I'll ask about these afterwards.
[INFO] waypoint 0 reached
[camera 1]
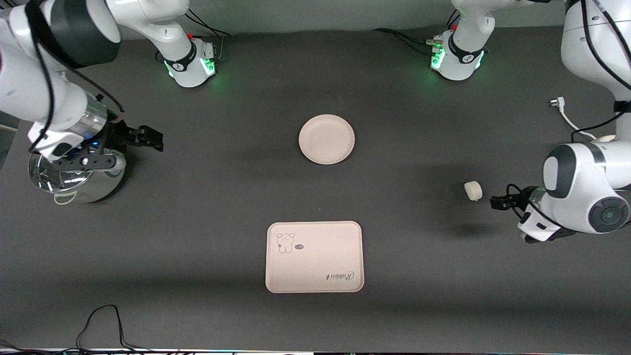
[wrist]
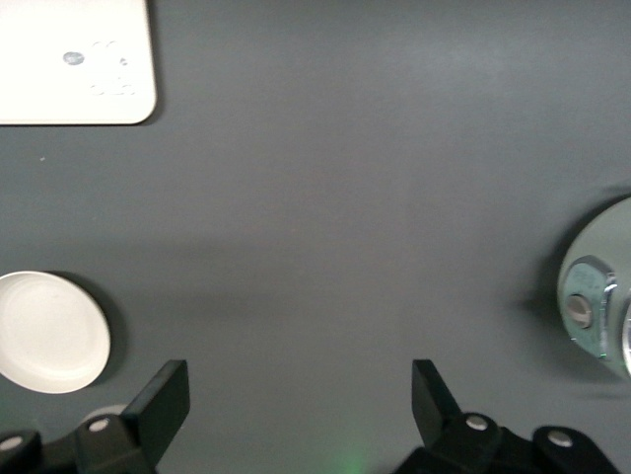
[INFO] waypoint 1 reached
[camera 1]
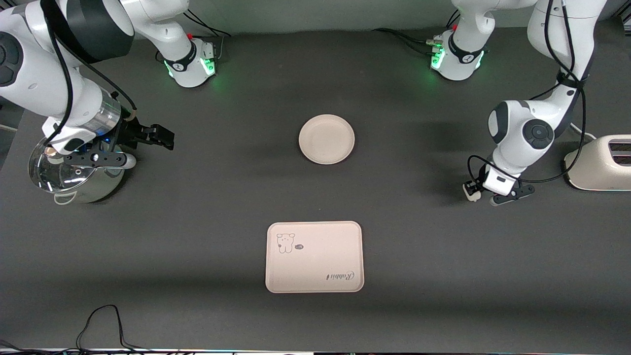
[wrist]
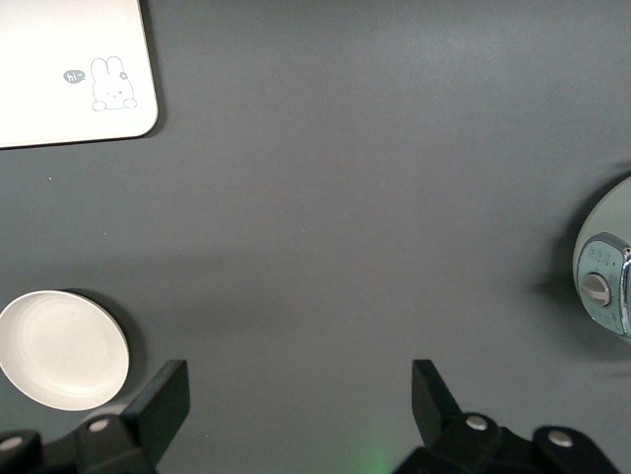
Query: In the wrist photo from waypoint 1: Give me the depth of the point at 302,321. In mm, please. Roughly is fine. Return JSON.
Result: {"value_mm": 566}
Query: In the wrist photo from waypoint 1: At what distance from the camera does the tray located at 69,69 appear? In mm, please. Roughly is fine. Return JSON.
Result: {"value_mm": 477}
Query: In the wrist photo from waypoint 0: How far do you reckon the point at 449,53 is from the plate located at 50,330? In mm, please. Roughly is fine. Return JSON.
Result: {"value_mm": 685}
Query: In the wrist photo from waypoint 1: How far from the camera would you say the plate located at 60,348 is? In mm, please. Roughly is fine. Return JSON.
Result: {"value_mm": 581}
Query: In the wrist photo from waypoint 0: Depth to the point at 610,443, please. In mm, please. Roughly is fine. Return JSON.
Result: {"value_mm": 604}
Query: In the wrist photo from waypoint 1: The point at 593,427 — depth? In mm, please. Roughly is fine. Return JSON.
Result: {"value_mm": 603}
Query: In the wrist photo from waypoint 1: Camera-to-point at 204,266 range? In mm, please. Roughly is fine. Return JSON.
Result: {"value_mm": 546}
